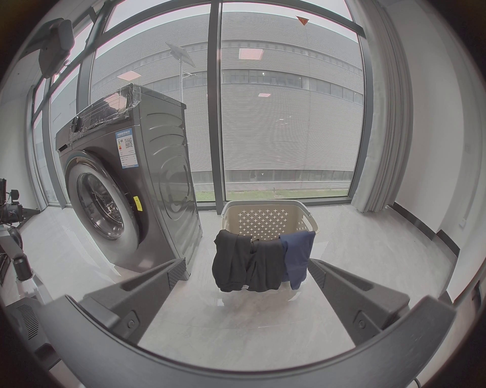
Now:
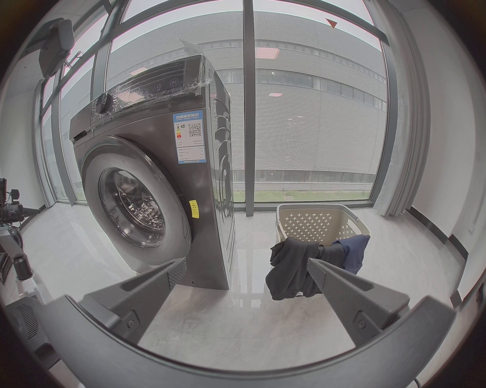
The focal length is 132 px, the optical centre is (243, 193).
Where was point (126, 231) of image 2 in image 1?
[98, 223]
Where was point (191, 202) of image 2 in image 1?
[135, 198]
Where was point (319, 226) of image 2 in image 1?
[276, 222]
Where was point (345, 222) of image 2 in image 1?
[300, 218]
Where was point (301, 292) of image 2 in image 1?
[246, 286]
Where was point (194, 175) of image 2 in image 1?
[135, 177]
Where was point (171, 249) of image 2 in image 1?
[128, 238]
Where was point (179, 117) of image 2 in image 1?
[119, 134]
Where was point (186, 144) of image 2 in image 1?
[125, 153]
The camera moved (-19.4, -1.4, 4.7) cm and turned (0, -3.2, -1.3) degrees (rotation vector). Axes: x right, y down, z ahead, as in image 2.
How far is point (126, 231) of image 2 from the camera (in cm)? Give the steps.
Match in image 1: (98, 223)
Lens distortion: too large to triangulate
Depth by eye ≈ 40.6 cm
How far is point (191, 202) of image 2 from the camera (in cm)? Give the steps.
Match in image 1: (135, 198)
Lens distortion: too large to triangulate
Depth by eye ≈ 32.3 cm
